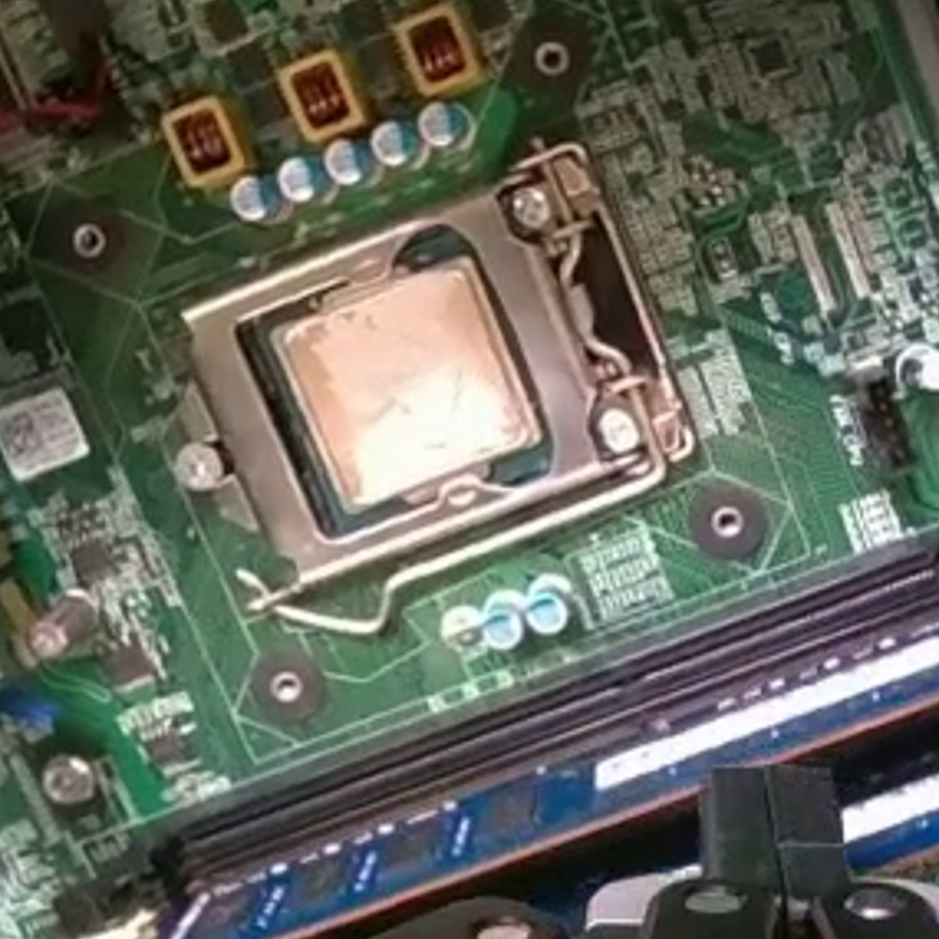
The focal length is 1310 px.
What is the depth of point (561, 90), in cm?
19.3
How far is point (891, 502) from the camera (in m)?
0.205
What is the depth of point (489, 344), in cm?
19.4
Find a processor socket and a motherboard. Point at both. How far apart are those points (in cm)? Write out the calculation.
Processor socket: at (436, 390), depth ≈ 19.5 cm
Motherboard: at (298, 291), depth ≈ 19.3 cm
Gap in the image plane ≈ 2.5 cm
Depth gap = 19.5 - 19.3 = 0.2 cm
Straight-line distance = sqrt(gap in the image plane^2 + depth gap^2) = sqrt(2.5^2 + 0.2^2) = 2.5 cm
